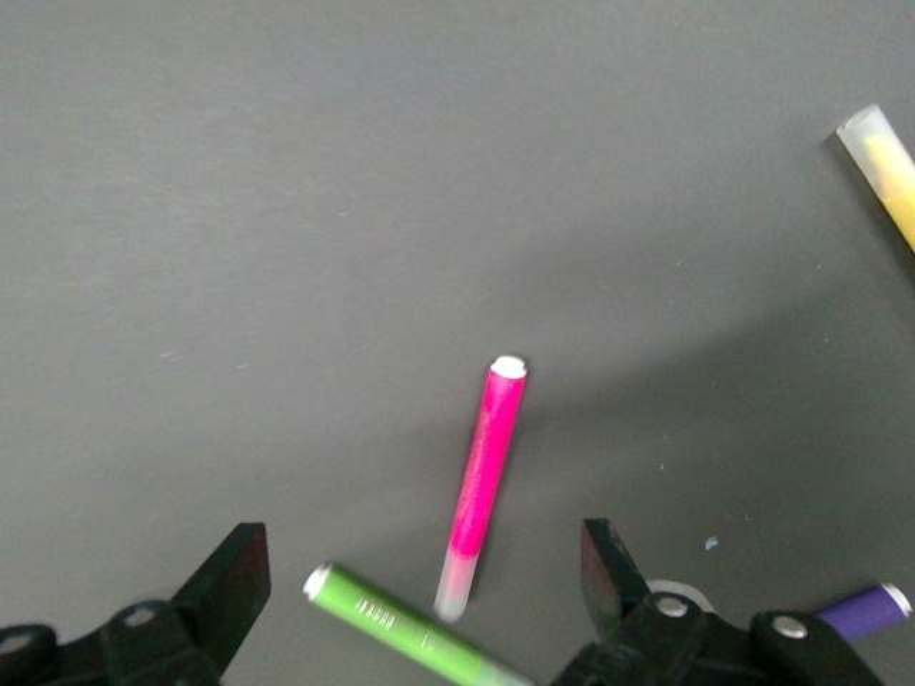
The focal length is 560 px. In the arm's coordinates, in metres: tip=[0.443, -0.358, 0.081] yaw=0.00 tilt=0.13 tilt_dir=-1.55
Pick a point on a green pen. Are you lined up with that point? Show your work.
Green pen: at (366, 608)
Where the gripper would land: (438, 441)
Gap right in the image ≈ -0.037 m
Gap up in the image ≈ -0.084 m
Image right, in the arm's axes = (cos(yaw), sin(yaw)) = (cos(0.00), sin(0.00)) = (1.000, 0.000)
Image up, in the arm's axes = (-sin(yaw), cos(yaw)) = (0.000, 1.000)
Move = gap right × image right + gap up × image up = -0.037 × (1.000, 0.000) + (-0.084) × (0.000, 1.000) = (-0.037, -0.084) m
Goal = tip + move = (0.443, -0.358) + (-0.037, -0.084) = (0.406, -0.442) m
Length of the move = √((-0.037)² + (-0.084)²) = 0.092 m
Lined up (within 0.02 m)? 0.092 ≥ 0.02, so no
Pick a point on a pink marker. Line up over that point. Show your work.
Pink marker: at (503, 392)
Where the gripper would land: (438, 441)
Gap right in the image ≈ 0.029 m
Gap up in the image ≈ 0.026 m
Image right, in the arm's axes = (cos(yaw), sin(yaw)) = (cos(0.00), sin(0.00)) = (1.000, 0.000)
Image up, in the arm's axes = (-sin(yaw), cos(yaw)) = (0.000, 1.000)
Move = gap right × image right + gap up × image up = 0.029 × (1.000, 0.000) + 0.026 × (0.000, 1.000) = (0.029, 0.026) m
Goal = tip + move = (0.443, -0.358) + (0.029, 0.026) = (0.472, -0.332) m
Length of the move = √(0.029² + 0.026²) = 0.039 m
Lined up before moving (within 0.02 m)? 0.039 ≥ 0.02, so no
